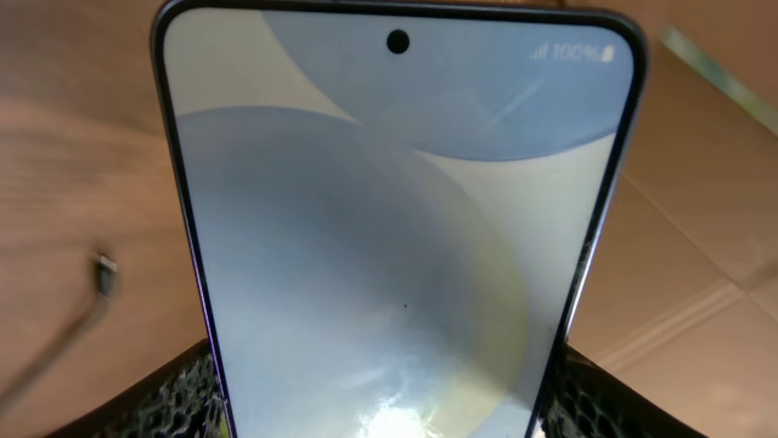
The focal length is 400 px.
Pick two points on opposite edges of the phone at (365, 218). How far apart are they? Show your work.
True size ≈ 7.4 cm
Opposite edges: (185, 218), (602, 218)
Size in pixels = 602 − 185 = 417 px
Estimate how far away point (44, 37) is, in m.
0.114
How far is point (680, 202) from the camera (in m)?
0.775
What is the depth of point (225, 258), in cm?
7.5
